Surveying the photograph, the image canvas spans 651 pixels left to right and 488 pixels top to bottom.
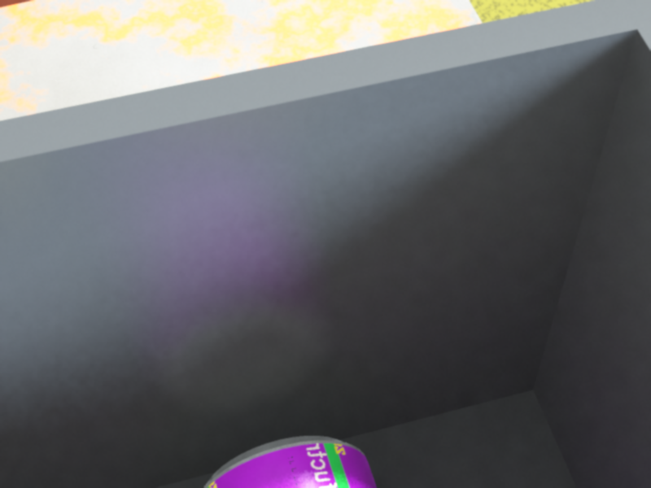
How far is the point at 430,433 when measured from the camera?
415 mm

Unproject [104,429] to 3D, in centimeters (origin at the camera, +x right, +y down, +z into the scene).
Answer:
(-6.4, 5.4, 36.4)

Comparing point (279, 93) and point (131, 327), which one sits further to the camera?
point (131, 327)

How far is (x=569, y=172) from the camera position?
329 millimetres

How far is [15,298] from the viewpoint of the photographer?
0.997 ft

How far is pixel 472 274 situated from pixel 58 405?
0.396ft

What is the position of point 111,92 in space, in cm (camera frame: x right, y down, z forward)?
(-8.6, -6.1, 50.8)

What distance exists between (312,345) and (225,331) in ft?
0.100

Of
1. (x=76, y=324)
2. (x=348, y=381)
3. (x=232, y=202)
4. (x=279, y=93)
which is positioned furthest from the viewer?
(x=348, y=381)

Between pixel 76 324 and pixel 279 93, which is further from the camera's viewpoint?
pixel 76 324

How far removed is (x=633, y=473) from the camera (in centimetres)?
35.5

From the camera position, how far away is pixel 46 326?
0.317m

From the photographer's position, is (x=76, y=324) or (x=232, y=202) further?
(x=76, y=324)

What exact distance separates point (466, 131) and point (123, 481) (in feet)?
0.548

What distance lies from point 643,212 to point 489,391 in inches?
4.86

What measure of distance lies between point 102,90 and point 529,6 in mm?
1257

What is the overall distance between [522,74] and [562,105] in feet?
0.063

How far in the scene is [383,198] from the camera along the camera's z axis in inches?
12.39

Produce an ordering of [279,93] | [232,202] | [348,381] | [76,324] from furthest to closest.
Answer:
[348,381], [76,324], [232,202], [279,93]

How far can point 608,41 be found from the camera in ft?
0.956

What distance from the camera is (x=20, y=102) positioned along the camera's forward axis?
1.655 feet

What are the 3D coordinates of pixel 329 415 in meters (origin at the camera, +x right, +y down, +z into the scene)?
(0.001, 0.054, 0.398)

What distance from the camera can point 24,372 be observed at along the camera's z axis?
33.0 centimetres
